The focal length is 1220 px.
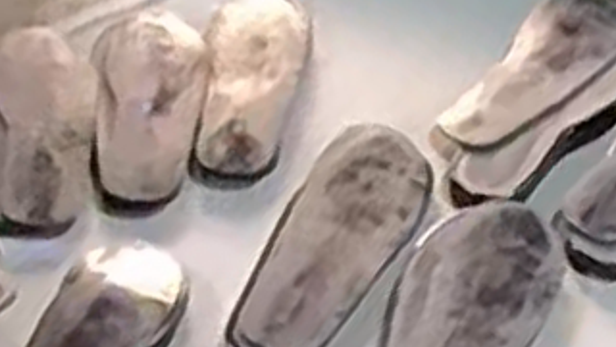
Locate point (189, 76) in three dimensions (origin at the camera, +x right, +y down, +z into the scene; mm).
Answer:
(-108, -89, 1131)

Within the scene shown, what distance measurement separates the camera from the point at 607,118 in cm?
110.3

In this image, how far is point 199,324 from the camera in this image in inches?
37.40

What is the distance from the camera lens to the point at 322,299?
0.968 metres

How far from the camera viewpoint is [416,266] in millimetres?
984

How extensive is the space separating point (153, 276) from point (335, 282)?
146mm

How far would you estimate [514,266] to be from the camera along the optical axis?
984 mm

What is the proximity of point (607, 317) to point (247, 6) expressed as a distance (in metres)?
0.479

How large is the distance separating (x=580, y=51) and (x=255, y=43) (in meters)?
0.305

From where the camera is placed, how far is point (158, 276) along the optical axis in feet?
3.202

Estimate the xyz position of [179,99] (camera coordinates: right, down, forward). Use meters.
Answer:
(-0.115, -0.066, 1.111)

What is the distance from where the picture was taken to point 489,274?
3.198ft

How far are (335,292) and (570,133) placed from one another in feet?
0.912

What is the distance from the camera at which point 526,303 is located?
96.0 cm

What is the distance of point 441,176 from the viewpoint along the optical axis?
1056 mm

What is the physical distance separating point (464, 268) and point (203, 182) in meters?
0.241

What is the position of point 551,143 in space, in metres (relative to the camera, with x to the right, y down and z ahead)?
(0.217, -0.027, 1.085)

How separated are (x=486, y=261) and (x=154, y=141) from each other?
1.013 ft
